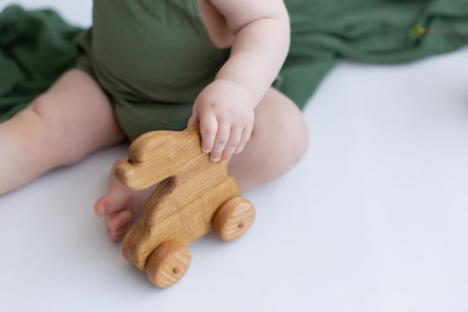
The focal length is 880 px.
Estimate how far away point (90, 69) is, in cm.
91.0
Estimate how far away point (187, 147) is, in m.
0.703
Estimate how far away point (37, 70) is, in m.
0.987
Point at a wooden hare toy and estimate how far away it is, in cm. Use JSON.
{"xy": [178, 203], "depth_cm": 73.5}
